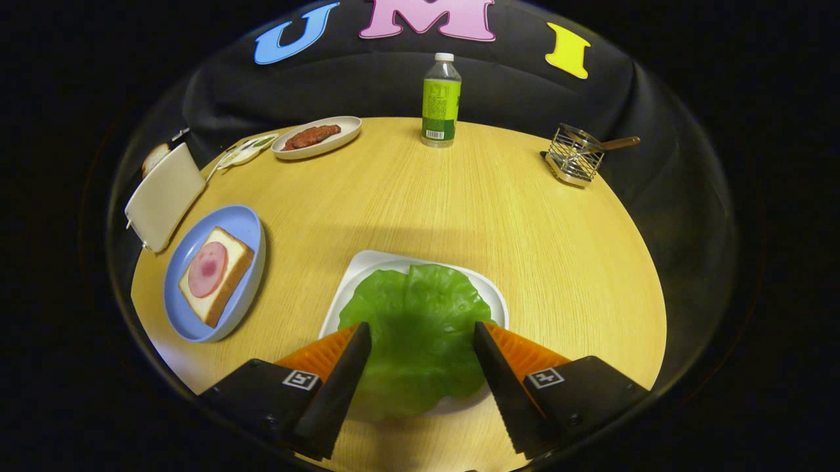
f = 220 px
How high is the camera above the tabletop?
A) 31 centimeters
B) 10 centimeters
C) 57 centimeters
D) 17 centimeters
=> D)
